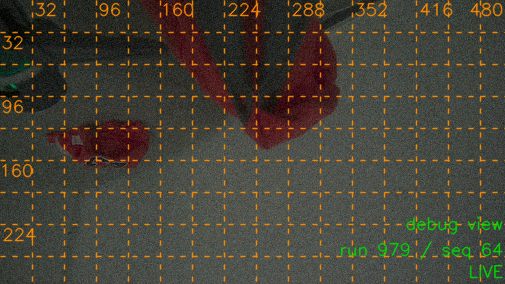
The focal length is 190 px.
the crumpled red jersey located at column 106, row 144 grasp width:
0.092 m
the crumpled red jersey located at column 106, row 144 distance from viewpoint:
0.454 m
